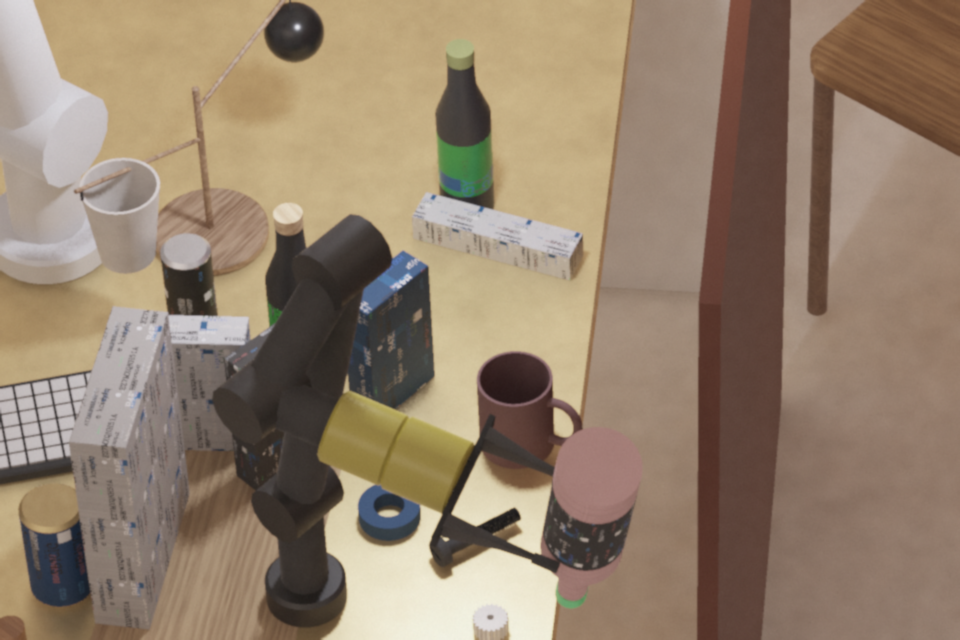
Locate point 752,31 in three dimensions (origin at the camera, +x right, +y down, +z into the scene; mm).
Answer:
(263, -278, 4269)

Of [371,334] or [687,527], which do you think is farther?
[687,527]

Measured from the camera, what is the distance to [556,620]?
444.6 centimetres

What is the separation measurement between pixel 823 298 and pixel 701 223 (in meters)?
0.198

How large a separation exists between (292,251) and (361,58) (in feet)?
1.758

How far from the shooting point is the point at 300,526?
4.320 meters

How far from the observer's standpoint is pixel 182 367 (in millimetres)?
4518

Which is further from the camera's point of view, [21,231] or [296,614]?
[21,231]

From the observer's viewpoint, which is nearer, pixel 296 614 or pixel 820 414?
pixel 296 614

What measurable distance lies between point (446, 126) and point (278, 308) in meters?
0.301

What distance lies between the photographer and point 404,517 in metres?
4.509

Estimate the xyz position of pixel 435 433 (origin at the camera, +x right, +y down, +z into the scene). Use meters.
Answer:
(-0.040, 0.103, 4.017)

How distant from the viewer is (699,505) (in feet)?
13.498

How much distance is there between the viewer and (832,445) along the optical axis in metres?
5.809

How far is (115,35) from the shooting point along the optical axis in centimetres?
506.1

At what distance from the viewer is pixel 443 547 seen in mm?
4467

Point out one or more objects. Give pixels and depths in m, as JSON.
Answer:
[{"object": "box", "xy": [498, 236], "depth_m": 4.764}]

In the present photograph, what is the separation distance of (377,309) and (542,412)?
0.200m
